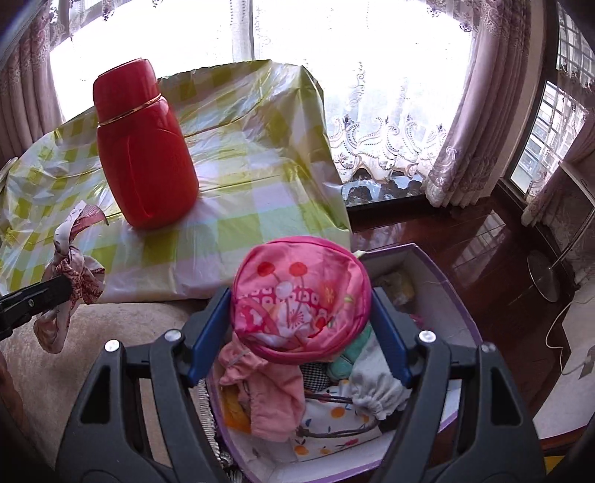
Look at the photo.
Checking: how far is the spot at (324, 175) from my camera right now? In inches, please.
I'd say 12.6 in.
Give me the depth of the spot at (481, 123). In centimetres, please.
70.6 cm from the camera.
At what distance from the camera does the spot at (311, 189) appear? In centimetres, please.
It's about 33.0 cm away.
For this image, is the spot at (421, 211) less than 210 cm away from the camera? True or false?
true
